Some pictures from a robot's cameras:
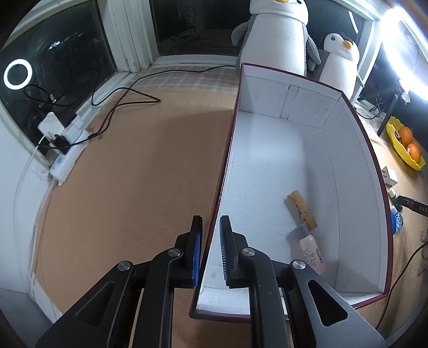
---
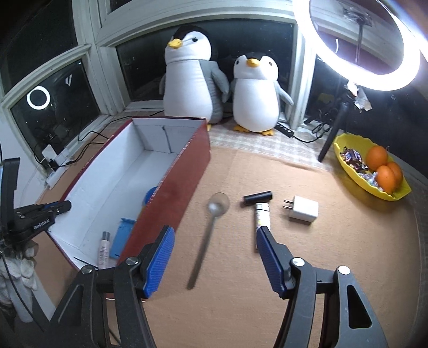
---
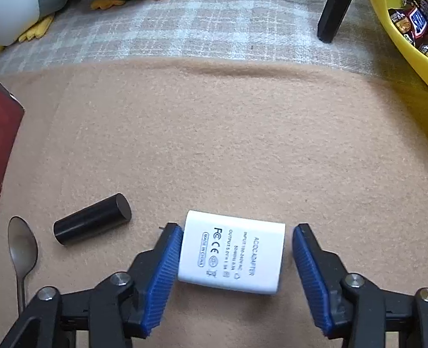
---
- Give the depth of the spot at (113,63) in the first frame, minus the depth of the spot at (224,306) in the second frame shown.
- 18.6 cm
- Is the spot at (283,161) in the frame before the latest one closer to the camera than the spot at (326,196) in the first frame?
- No
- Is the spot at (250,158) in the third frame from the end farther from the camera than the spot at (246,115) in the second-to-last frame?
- No
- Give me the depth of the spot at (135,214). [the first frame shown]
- 20.8 cm
